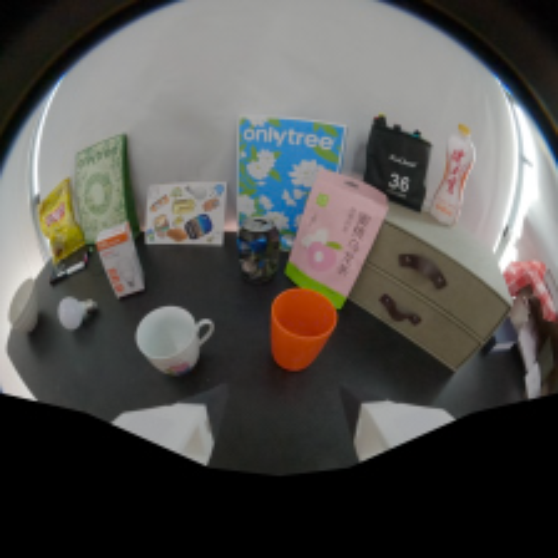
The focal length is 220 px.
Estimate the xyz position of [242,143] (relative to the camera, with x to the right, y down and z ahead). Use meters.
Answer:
(-0.071, -0.270, 0.362)

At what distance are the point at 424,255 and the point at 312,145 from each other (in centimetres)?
25.6

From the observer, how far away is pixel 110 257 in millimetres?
278

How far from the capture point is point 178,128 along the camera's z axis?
13.54 inches

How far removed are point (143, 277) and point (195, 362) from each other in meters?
0.223

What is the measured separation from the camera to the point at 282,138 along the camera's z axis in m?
0.333

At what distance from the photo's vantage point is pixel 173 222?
460mm

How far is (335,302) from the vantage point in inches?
14.32

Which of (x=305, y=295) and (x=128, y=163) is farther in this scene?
(x=128, y=163)

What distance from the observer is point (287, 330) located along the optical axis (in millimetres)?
300

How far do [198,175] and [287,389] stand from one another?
18.17 inches

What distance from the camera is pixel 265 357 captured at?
0.926 ft

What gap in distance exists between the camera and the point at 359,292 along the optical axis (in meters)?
0.364

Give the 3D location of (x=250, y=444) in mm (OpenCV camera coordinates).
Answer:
(-32, 182, 188)

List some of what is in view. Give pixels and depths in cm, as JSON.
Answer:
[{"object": "pink packet", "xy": [335, 237], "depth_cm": 33.3}, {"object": "dark table", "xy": [412, 374], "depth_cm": 26.5}, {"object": "white ceramic mug", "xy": [170, 340], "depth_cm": 26.6}, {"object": "orange plastic cup", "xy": [302, 327], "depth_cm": 29.4}]

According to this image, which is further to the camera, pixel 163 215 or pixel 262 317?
pixel 163 215

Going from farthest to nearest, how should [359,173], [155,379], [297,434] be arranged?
[359,173] > [155,379] > [297,434]

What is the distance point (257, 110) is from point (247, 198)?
19.8cm
